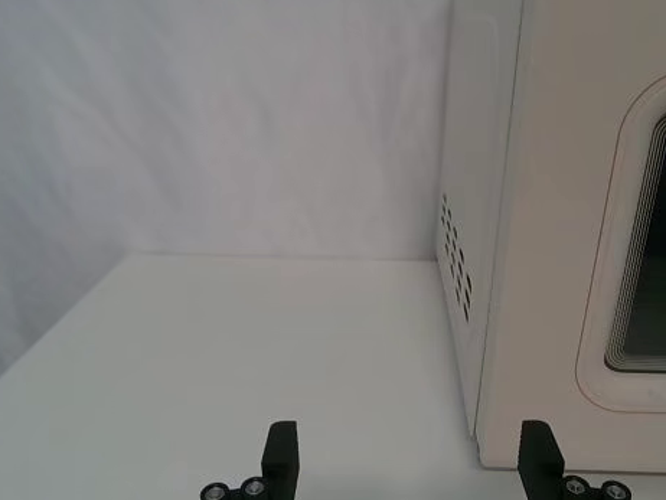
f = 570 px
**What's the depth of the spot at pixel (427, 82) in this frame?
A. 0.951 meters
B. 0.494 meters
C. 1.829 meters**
B.

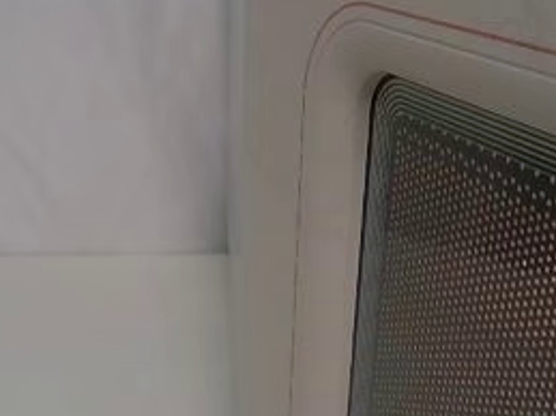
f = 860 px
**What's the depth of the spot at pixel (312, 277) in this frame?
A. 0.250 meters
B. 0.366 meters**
A.

